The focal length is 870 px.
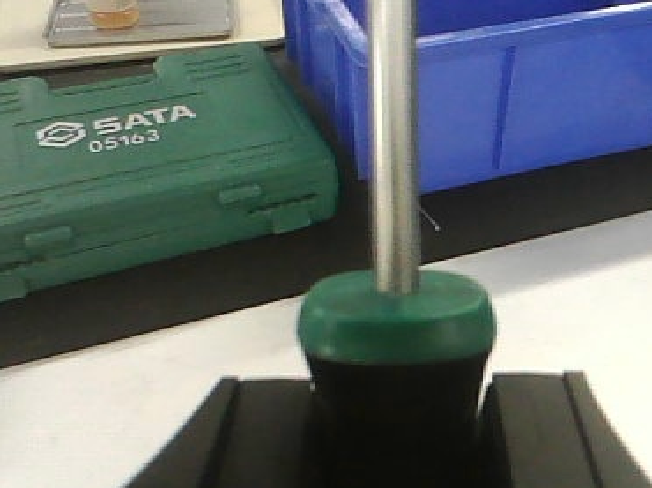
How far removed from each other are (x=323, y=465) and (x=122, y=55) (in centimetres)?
101.5

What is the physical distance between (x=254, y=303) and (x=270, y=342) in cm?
5.0

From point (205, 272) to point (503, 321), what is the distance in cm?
26.5

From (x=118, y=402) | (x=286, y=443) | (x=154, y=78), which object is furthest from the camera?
(x=154, y=78)

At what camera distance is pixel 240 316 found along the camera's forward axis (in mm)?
774

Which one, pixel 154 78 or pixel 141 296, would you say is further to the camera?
pixel 154 78

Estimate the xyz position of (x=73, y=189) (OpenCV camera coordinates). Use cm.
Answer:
(-20.7, -4.5, 73.7)

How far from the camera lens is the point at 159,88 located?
862mm

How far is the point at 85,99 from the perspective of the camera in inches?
33.46

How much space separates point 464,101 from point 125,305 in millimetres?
346

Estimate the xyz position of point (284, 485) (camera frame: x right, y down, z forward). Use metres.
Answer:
(-0.004, 0.026, 0.094)

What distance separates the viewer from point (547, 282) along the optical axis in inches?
31.09

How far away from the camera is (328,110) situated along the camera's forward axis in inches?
35.54

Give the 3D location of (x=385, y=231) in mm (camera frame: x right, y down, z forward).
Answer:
(8, -2, 115)

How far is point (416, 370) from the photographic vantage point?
0.109m

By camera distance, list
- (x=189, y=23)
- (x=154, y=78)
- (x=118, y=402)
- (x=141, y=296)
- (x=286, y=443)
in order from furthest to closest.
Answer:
(x=189, y=23) → (x=154, y=78) → (x=141, y=296) → (x=118, y=402) → (x=286, y=443)

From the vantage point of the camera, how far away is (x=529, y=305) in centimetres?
76.7

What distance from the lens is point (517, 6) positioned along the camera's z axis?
3.578ft

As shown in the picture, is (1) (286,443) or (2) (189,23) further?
(2) (189,23)

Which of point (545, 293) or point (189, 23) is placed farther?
point (189, 23)

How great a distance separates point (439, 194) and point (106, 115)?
12.66 inches

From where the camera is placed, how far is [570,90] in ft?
2.637

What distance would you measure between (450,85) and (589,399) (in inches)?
26.58
